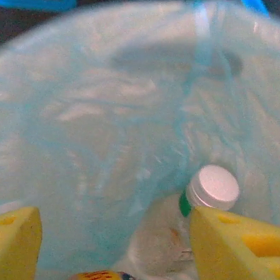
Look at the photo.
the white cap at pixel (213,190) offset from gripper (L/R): 8.2 cm right
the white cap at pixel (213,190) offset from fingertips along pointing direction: 11.0 cm
